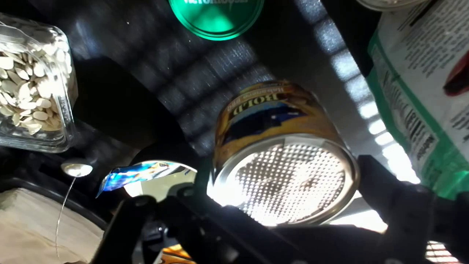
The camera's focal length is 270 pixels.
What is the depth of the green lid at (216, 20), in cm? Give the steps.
Real size ≈ 7.4 cm
Endpoints: (178, 20), (255, 20)
Apparent size = 255 − 178 = 77 px
Depth = focal length × real size ÷ apparent size = 270 × 7.4 ÷ 77 = 25.9 cm
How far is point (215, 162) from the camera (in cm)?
14.8
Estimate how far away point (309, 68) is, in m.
0.306
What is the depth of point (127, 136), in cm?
38.4
